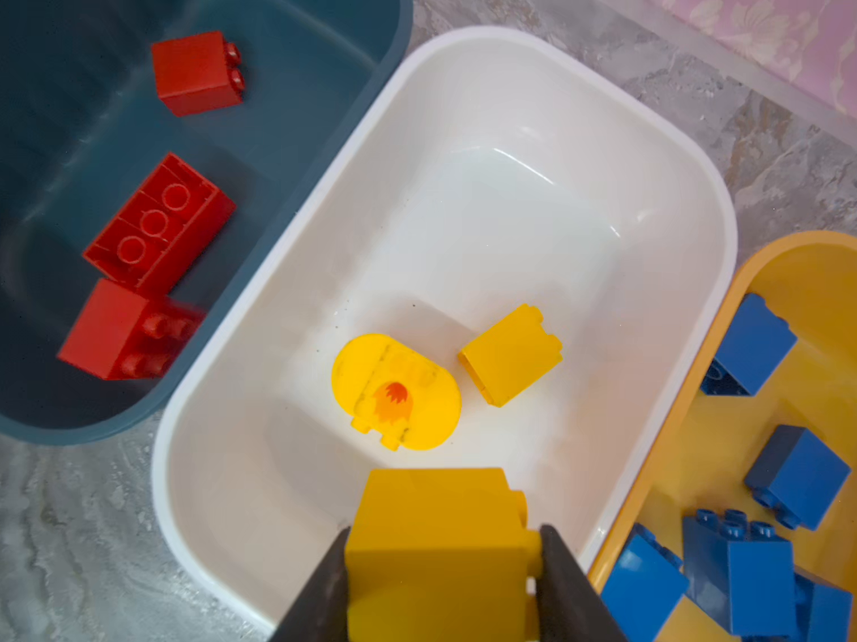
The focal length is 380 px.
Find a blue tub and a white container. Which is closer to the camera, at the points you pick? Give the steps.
Blue tub: pixel (38, 125), depth ≈ 19.4 cm
White container: pixel (506, 189), depth ≈ 22.4 cm
Comparison: 19.4 < 22.4
Closer to the camera: blue tub
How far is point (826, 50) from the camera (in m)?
0.241
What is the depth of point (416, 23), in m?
0.238
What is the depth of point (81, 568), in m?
0.193
